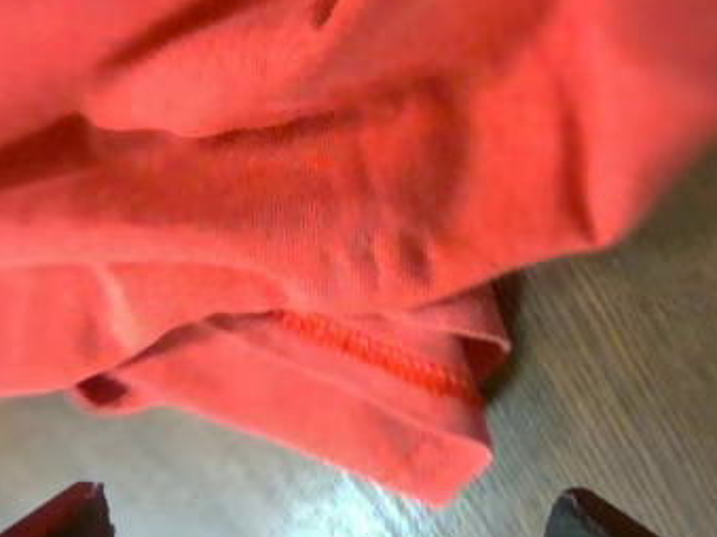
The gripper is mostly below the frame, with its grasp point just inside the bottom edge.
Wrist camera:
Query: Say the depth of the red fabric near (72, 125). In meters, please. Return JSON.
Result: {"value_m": 0.146}
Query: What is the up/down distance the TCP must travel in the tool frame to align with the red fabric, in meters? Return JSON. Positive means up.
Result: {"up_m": 0.038}
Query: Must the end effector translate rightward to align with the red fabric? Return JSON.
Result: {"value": false}
